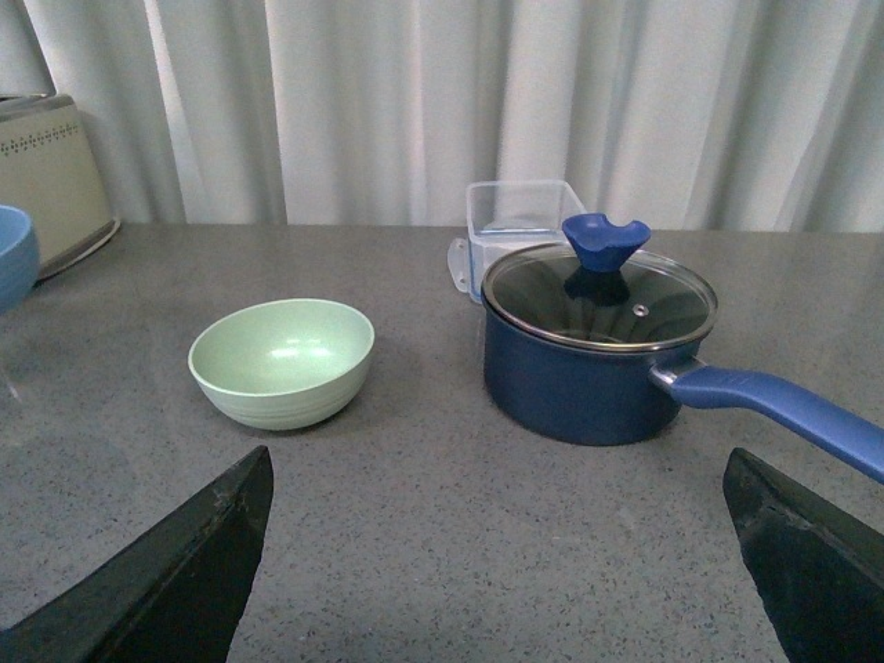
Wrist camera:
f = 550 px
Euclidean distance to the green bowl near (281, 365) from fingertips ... 15.3 inches
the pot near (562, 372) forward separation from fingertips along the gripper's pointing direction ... 8.9 inches
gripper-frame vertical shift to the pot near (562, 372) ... Down by 5.1 inches
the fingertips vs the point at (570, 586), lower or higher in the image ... Higher
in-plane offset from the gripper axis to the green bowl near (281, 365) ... Left by 5.7 inches; down by 7.1 inches
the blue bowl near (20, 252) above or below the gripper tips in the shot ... Above
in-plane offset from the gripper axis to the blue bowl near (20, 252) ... Left by 11.5 inches; down by 2.5 inches
